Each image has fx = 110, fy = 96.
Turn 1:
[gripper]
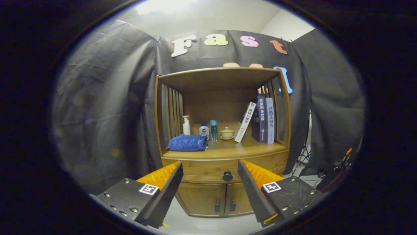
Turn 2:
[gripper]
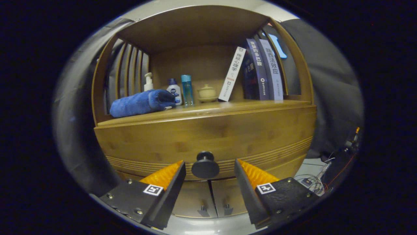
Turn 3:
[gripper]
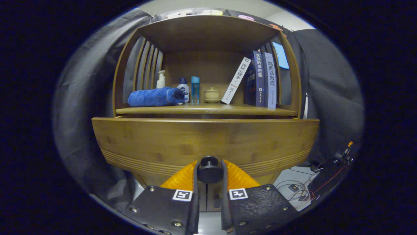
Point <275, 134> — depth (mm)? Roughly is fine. 165 mm
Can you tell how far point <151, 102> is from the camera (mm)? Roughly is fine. 275 mm
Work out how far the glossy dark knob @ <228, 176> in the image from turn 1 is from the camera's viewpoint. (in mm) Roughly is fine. 363 mm
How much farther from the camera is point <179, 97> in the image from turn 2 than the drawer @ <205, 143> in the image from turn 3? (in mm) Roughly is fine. 273 mm
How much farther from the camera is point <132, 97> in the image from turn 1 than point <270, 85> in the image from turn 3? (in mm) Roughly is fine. 296 mm
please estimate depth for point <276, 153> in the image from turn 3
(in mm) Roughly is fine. 172 mm
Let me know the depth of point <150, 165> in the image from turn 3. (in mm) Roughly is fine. 170 mm
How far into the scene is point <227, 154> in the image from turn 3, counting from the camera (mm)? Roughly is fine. 169 mm
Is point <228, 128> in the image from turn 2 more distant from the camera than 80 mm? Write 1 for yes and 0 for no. 1
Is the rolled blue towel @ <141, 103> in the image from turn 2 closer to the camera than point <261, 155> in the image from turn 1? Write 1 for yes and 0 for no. 1
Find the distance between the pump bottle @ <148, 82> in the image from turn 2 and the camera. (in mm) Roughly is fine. 374 mm
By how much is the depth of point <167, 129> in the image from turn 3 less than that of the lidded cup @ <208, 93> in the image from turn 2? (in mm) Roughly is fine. 244 mm
